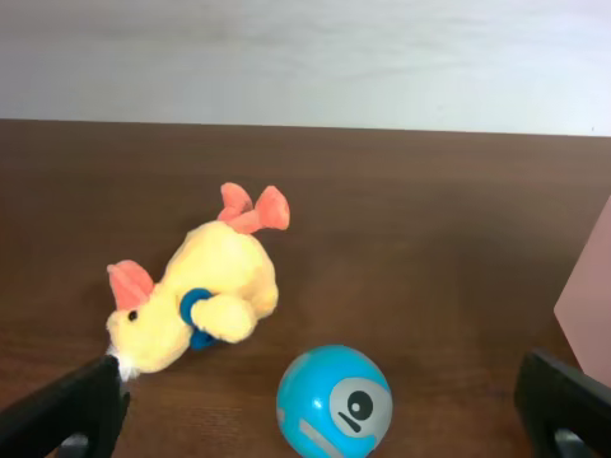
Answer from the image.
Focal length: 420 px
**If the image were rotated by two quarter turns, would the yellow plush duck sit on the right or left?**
right

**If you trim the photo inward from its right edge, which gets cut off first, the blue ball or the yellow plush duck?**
the blue ball

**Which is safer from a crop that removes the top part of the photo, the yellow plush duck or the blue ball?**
the blue ball

